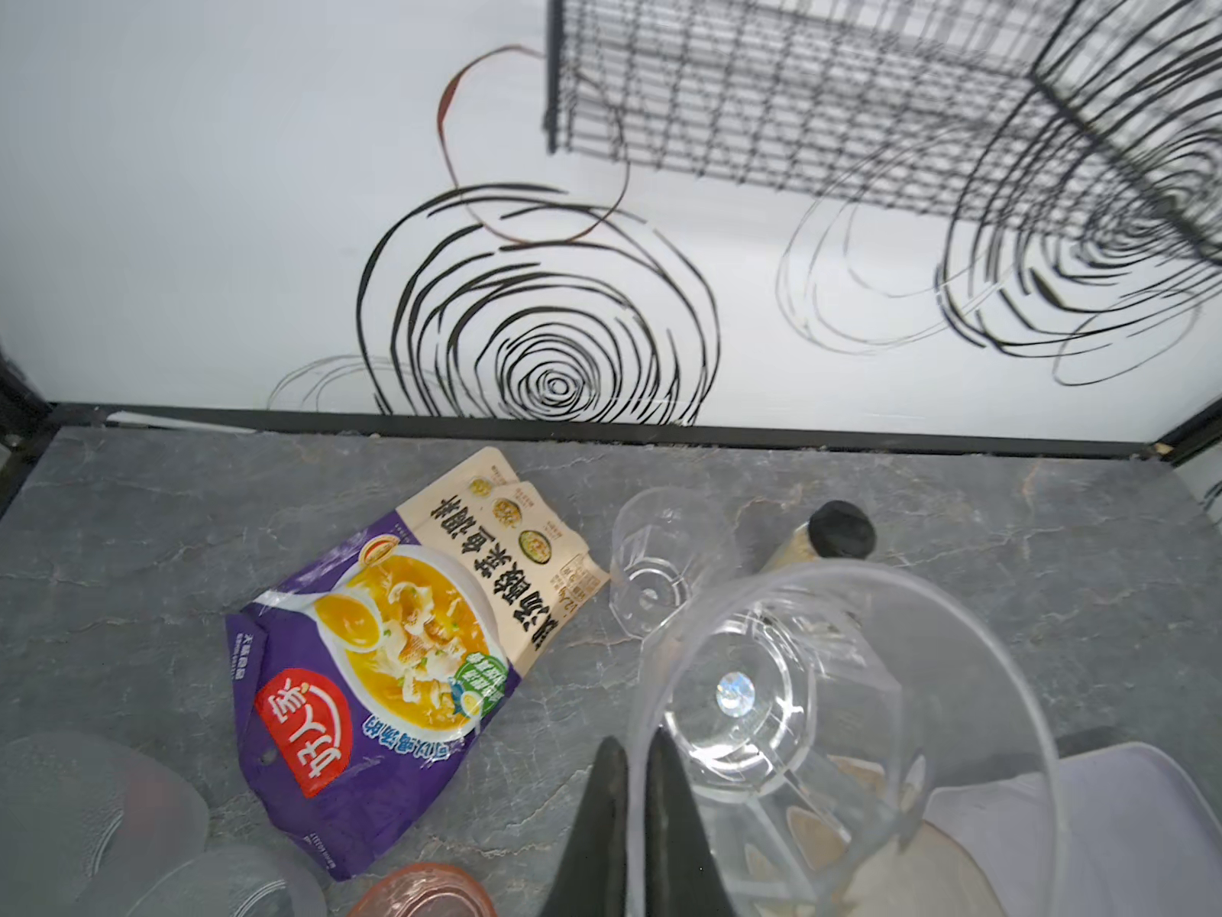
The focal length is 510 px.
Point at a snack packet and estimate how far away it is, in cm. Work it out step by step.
Pixel: (381, 654)
Edges: (313, 563), (478, 732)
Size in the image = √((478 − 313)² + (732 − 563)²) = 236 px
Actual size ≈ 16.0 cm
Distance from the camera = focal length × actual size / size in the image = 510 × 16.0 / 236 = 34.6 cm
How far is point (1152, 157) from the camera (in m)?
0.368
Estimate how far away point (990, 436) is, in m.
0.600
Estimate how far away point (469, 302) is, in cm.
41.6
